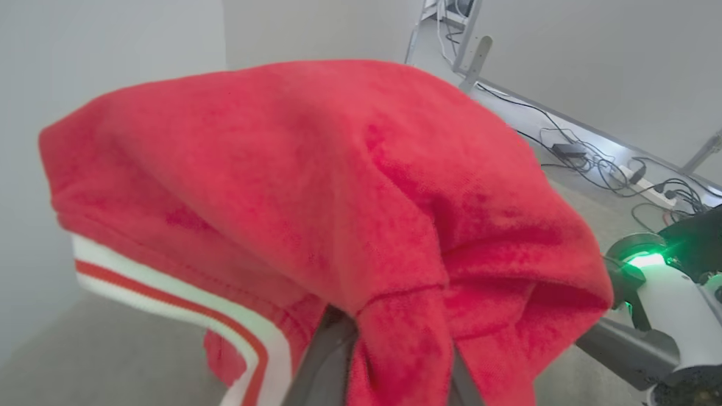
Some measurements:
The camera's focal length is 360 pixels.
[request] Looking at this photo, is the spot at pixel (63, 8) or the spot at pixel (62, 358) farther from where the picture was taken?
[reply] The spot at pixel (63, 8).
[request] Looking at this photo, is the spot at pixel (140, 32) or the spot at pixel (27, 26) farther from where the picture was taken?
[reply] The spot at pixel (140, 32).
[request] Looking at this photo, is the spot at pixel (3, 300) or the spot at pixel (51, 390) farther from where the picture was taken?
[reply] The spot at pixel (3, 300).
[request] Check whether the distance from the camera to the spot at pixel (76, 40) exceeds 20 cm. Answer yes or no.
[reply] Yes.
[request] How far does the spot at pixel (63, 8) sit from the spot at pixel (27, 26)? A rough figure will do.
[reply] 4 cm.
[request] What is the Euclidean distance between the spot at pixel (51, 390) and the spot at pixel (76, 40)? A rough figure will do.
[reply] 31 cm.
